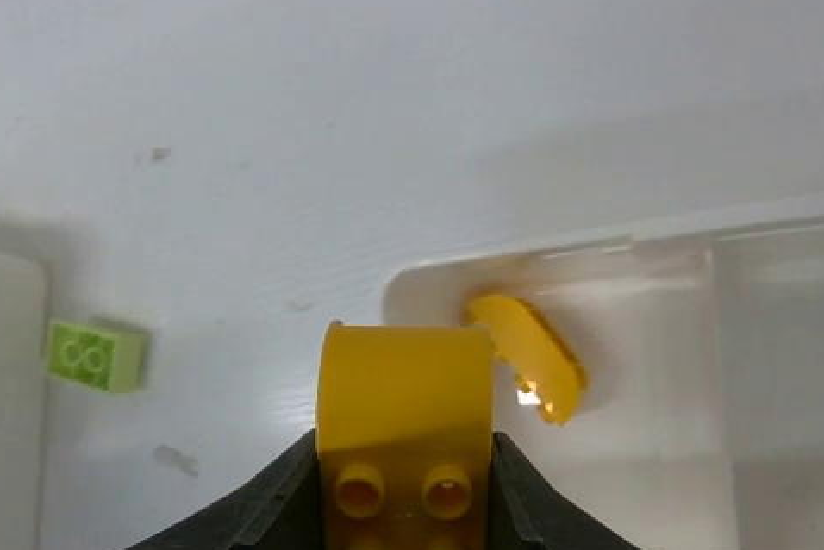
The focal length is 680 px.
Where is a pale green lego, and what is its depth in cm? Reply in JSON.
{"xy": [99, 357], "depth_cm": 36.9}
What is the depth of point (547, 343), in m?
0.274
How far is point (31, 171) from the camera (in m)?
0.398
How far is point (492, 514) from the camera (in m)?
0.120
